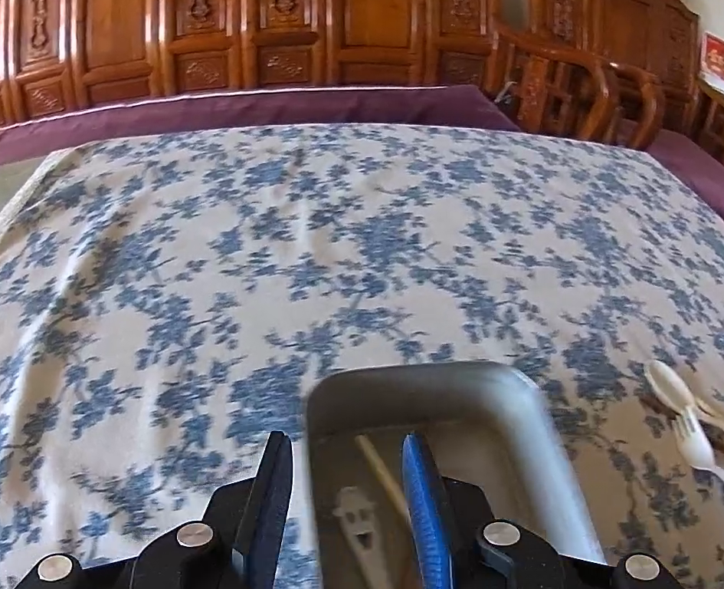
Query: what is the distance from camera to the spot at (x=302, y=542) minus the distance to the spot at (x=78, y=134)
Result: My estimate is -70.7 cm.
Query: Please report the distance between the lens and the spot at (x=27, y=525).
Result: Roughly 19.3 cm.
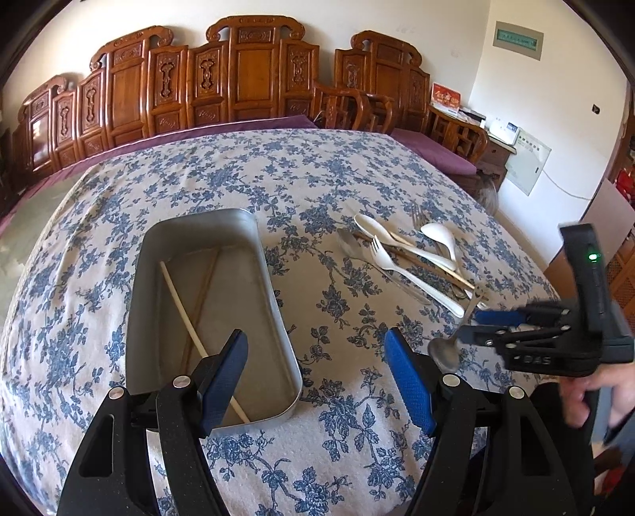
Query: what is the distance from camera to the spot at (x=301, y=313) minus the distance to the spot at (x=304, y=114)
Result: My estimate is -91.9 cm.
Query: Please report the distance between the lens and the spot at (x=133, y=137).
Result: Roughly 87.2 cm.
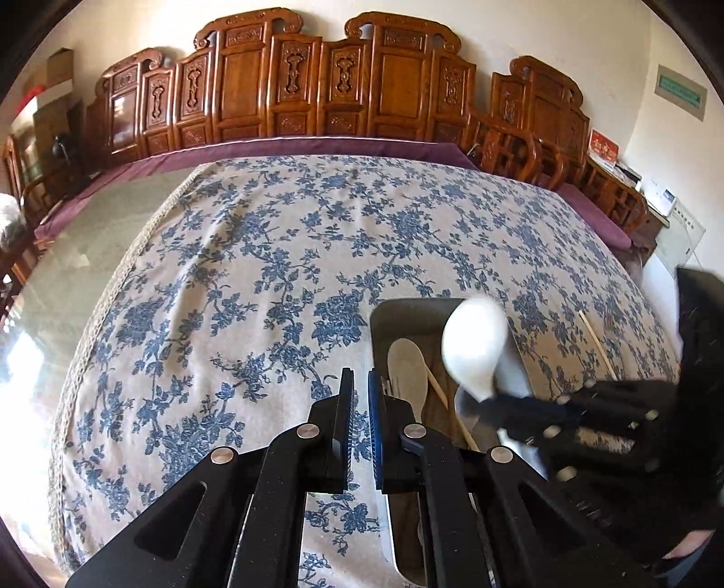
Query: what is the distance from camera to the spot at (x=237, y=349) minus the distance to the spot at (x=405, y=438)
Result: My estimate is 16.1 cm.
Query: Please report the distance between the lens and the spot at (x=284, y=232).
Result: Roughly 35.6 cm.
